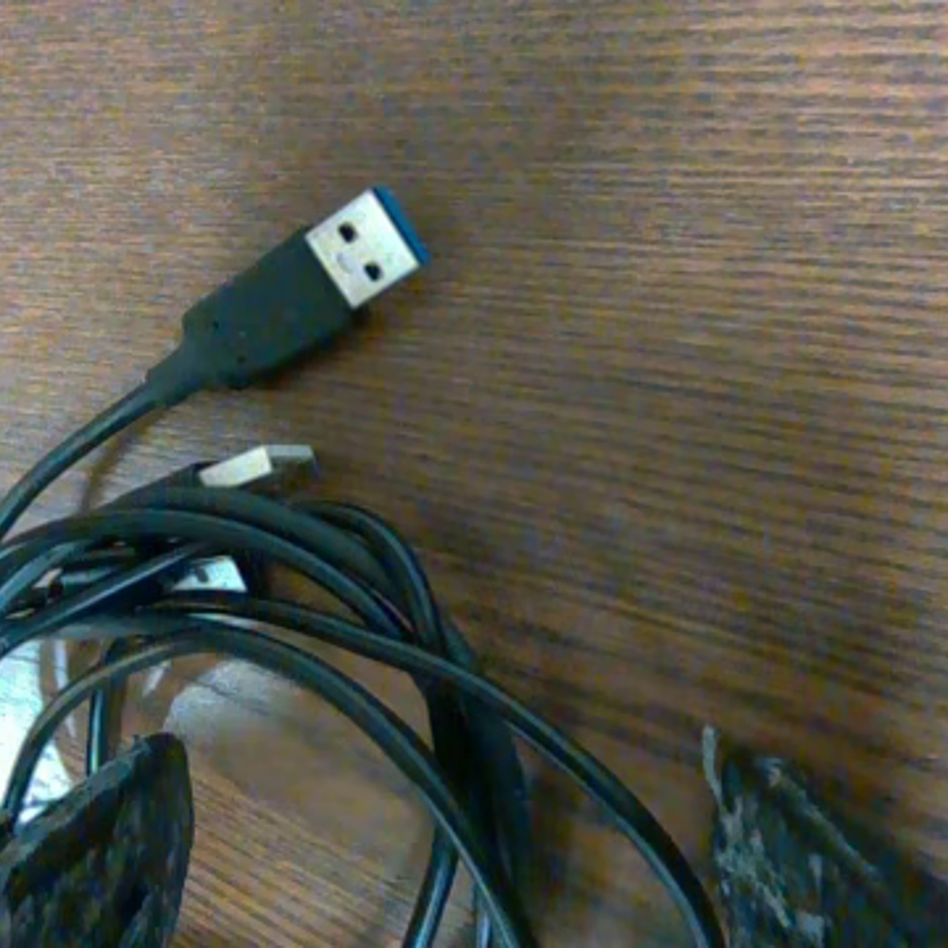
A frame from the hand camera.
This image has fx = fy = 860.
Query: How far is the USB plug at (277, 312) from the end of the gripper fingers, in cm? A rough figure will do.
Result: 7
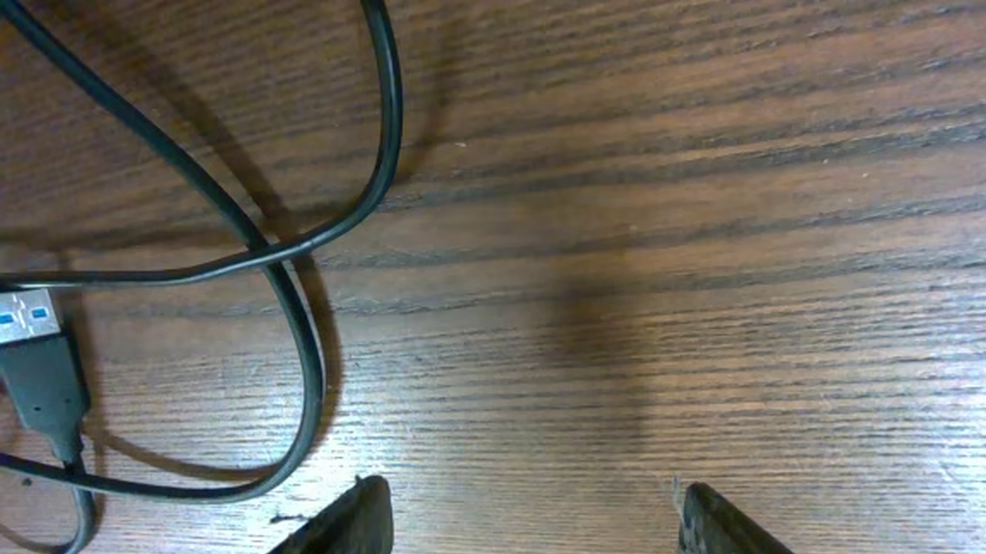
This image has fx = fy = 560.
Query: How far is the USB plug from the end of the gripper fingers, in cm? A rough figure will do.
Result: 14
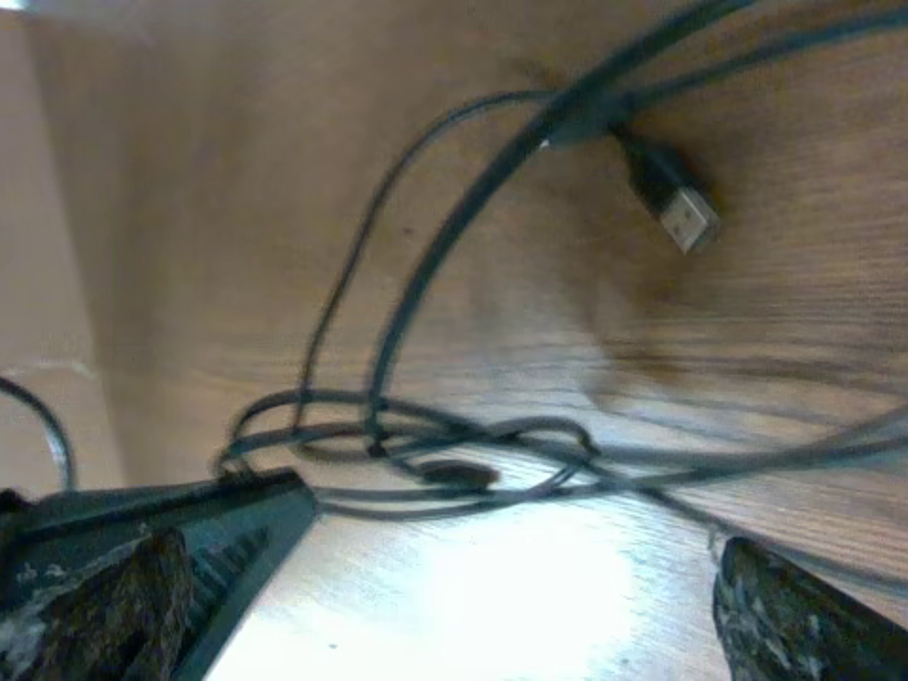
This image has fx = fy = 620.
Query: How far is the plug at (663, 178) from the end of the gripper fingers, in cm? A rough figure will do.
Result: 13
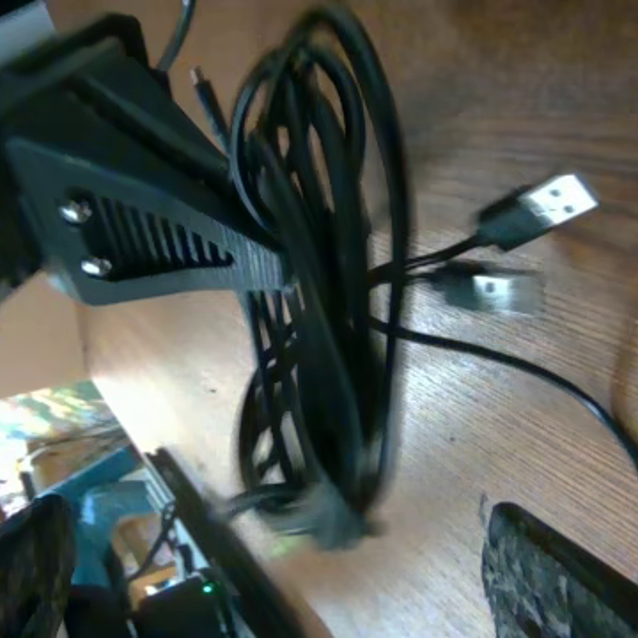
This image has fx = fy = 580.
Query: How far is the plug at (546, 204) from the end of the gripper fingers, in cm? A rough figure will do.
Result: 14
